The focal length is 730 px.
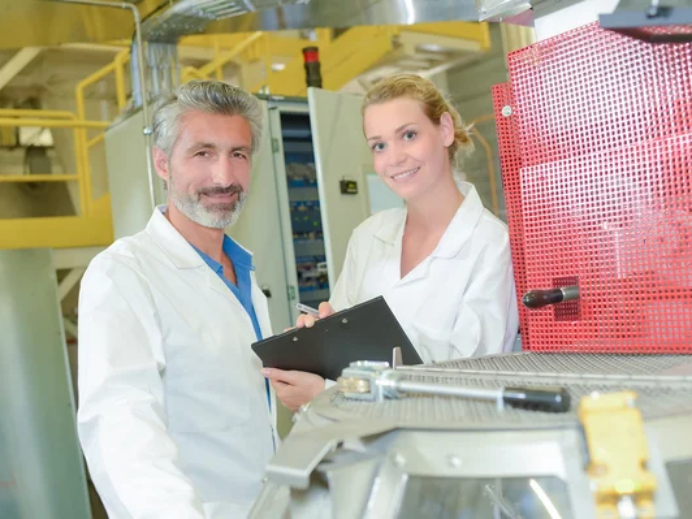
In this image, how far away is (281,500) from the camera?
33.2 inches

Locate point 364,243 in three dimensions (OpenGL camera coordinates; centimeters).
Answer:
(5, 4, -201)

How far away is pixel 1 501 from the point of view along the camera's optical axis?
319cm

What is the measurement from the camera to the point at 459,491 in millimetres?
968

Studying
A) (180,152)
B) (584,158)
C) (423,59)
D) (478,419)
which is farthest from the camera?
(423,59)

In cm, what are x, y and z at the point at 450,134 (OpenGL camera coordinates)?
(27, 32, -188)

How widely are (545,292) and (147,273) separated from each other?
0.79 metres

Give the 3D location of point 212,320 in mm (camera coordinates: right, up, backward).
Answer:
(-284, -130, -1548)

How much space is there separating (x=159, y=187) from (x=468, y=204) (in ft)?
6.16

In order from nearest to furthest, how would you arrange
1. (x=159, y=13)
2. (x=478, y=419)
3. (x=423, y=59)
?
(x=478, y=419) < (x=159, y=13) < (x=423, y=59)

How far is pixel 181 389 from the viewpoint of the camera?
1.46 meters

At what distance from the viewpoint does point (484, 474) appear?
0.69 m

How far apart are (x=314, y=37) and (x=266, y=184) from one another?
4160 millimetres

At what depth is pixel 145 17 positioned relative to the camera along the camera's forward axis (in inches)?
134

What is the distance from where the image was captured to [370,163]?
11.8ft

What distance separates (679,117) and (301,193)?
2807 mm

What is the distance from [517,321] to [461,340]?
157 mm

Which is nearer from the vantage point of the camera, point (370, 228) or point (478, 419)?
point (478, 419)

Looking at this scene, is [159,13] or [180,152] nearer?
[180,152]

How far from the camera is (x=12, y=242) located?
4.45m

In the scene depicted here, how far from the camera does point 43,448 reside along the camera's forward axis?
3.33 metres

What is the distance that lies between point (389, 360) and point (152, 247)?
573 mm

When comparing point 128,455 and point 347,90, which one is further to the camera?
point 347,90
